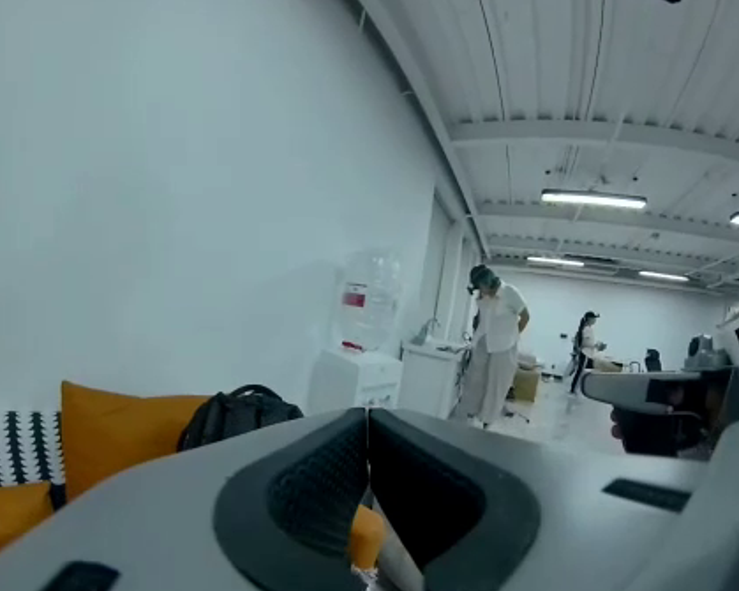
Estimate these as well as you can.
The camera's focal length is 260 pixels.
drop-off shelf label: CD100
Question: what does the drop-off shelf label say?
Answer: the drop-off shelf label says CD100.

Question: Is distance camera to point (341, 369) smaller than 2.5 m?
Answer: Yes.

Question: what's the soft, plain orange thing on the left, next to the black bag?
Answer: a cushion

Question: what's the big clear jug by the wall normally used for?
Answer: holding drinking water

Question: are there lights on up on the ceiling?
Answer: yes, some of the ceiling lights are on.

